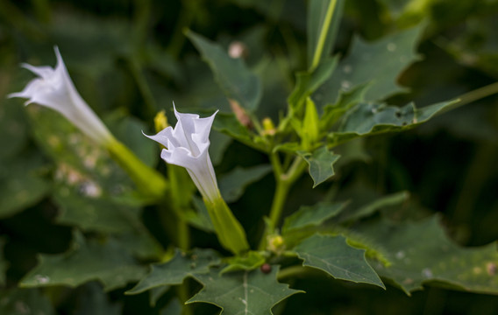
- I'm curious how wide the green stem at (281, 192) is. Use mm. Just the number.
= 7
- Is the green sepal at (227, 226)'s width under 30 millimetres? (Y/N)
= Y
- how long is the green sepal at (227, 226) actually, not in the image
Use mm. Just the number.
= 30
